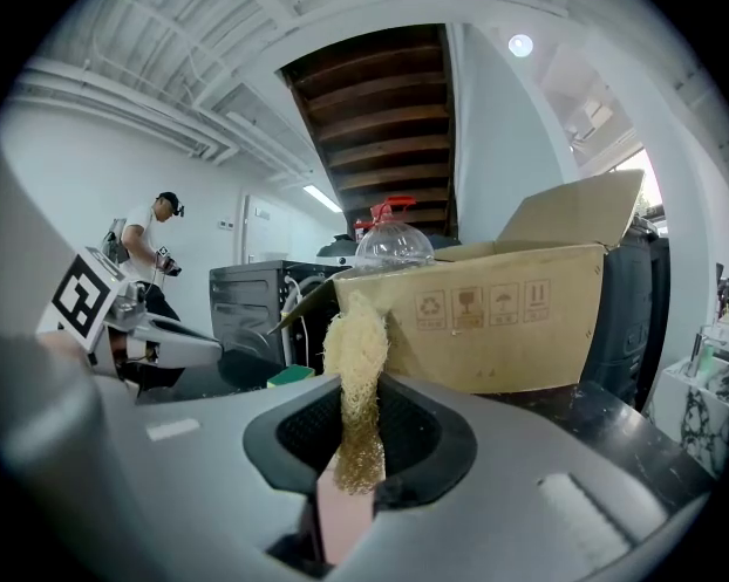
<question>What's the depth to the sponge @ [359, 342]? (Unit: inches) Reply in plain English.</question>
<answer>The depth of the sponge @ [359, 342] is 3.7 inches.</answer>
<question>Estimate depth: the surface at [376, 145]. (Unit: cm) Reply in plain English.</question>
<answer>From the viewpoint of this photo, the surface at [376, 145] is 135.0 centimetres away.</answer>
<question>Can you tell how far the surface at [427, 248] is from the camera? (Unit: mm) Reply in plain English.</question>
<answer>The surface at [427, 248] lies at roughly 473 millimetres from the camera.</answer>
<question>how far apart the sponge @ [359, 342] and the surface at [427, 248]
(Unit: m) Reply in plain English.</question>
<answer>Going straight from the sponge @ [359, 342] to the surface at [427, 248] covers 0.445 metres.</answer>
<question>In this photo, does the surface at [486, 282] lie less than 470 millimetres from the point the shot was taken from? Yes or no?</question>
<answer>Yes</answer>
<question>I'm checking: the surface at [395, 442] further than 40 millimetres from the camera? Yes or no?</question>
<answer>Yes</answer>
